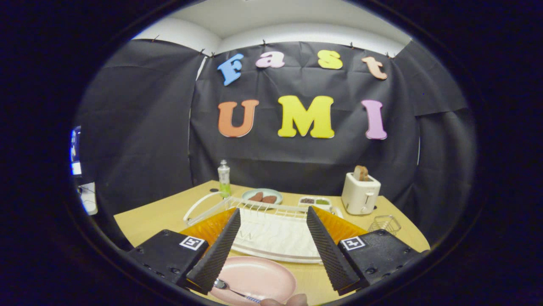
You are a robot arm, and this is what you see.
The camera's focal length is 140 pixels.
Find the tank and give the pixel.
I can't find the tank in this picture.
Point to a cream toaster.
(361, 193)
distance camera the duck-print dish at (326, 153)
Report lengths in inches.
I don't see a duck-print dish.
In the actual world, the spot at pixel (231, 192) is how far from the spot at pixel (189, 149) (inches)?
My estimate is 20.6 inches.
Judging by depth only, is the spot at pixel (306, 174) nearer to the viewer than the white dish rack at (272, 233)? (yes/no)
No.
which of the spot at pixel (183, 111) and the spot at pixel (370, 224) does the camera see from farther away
It would be the spot at pixel (183, 111).
